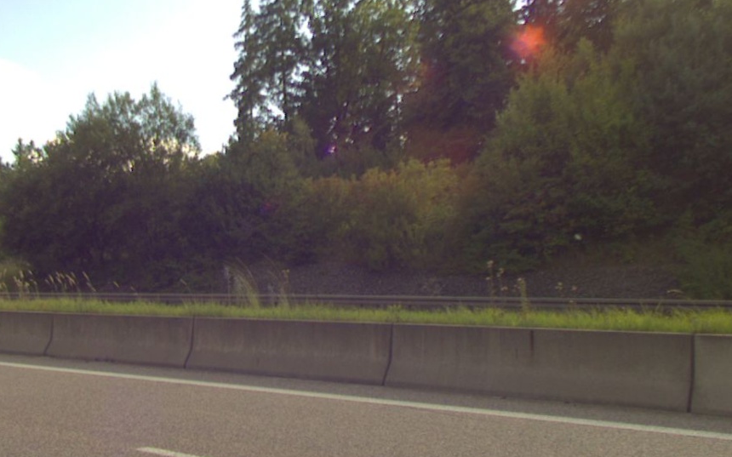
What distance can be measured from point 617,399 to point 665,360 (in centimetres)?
63

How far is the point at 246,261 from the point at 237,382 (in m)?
32.2

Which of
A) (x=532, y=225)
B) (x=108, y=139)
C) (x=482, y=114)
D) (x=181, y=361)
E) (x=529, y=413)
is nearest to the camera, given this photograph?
(x=529, y=413)

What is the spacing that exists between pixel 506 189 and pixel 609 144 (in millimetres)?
4126

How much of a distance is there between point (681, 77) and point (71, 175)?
95.1ft

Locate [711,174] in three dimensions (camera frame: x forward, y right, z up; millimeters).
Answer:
(33490, 11848, 1802)

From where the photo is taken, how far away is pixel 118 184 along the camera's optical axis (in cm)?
4342

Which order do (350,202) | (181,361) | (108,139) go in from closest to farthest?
(181,361) → (350,202) → (108,139)

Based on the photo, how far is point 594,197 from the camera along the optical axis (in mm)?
34852

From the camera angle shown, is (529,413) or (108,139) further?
(108,139)

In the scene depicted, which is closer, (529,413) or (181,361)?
(529,413)

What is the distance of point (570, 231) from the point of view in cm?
3479

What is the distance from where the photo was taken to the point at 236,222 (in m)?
43.6

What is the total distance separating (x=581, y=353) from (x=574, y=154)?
82.2ft

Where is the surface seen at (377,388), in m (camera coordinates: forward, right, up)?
(11.14, 0.12, -2.00)

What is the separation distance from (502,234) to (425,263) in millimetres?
4143

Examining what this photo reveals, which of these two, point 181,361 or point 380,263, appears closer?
point 181,361

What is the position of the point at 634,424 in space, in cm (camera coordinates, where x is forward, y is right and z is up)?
(875, 248, -182)

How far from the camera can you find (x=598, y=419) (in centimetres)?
913

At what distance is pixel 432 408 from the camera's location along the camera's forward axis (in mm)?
9582

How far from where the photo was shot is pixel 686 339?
9.86 m

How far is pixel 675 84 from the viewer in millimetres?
35445

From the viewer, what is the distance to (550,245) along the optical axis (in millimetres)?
34810
